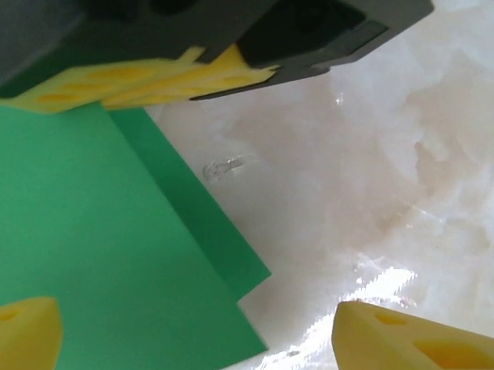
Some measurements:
left or right of the jaws: the sheet near (x=69, y=226)
Reply in plain English. Answer: My answer: left.
Give me the depth of the sheet near (x=69, y=226). Reply in plain English. Answer: Somewhere near 4 inches.
Is moving up or moving down in the wrist cam view what aims the gripper at the sheet near (x=69, y=226)? Reply in plain English. Answer: I'd say up.
